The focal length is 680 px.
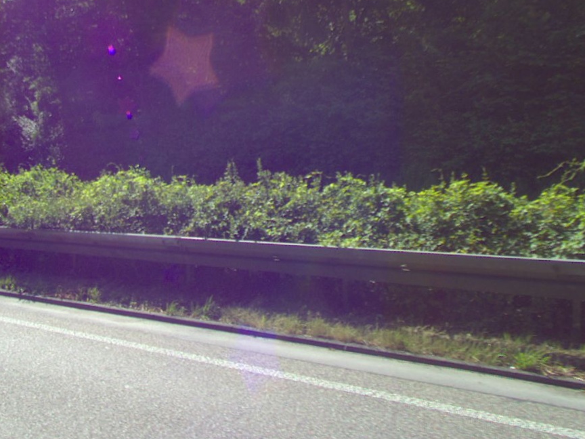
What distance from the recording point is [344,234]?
7.29 metres

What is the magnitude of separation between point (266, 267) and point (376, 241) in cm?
112

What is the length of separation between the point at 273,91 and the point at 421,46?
20.8ft

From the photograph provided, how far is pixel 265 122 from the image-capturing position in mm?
27810

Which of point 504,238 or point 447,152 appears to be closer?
point 504,238

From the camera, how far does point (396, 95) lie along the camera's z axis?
2512cm

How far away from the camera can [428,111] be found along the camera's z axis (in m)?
24.2

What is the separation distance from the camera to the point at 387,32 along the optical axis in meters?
29.3

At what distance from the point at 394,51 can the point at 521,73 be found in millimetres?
5765

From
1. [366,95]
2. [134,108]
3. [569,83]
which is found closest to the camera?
[569,83]

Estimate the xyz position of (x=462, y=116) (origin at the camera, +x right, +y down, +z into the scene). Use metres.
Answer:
(5.45, -3.34, 24.00)

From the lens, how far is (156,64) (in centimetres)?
2987

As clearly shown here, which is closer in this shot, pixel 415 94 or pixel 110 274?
pixel 110 274

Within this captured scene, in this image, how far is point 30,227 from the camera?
8916 millimetres

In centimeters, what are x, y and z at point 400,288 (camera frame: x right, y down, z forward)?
(99, 63, 690)

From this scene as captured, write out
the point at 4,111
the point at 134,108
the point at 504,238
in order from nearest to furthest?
the point at 504,238 < the point at 134,108 < the point at 4,111

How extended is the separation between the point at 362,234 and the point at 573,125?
16416 mm

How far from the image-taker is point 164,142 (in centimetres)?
3017

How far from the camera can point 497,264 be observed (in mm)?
6096

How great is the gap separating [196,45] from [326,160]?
7693mm

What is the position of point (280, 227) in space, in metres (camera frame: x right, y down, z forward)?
(-0.14, 0.08, 7.59)

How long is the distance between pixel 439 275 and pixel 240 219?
2266mm

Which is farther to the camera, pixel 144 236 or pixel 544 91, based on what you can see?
pixel 544 91
